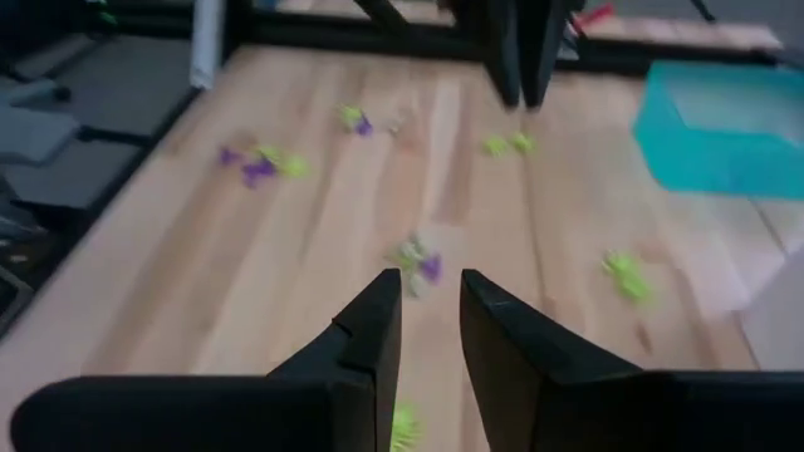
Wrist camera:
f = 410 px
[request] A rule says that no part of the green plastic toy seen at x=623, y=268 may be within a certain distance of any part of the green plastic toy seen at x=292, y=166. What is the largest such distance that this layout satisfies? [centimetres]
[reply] 28 cm.
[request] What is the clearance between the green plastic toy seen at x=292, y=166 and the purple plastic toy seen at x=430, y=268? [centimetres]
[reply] 15 cm.
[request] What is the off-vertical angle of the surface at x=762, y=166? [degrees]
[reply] 3 degrees.
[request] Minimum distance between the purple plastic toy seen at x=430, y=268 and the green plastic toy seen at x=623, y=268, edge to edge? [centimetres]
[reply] 13 cm.
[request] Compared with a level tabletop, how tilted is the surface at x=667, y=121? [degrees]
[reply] 84 degrees.
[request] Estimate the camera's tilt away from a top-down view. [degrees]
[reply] 40 degrees.
